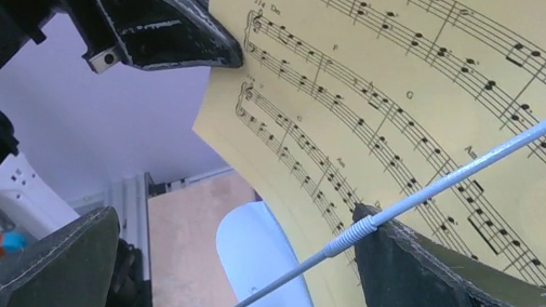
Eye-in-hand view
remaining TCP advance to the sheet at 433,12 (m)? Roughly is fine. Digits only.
0.05
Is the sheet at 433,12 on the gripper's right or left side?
right
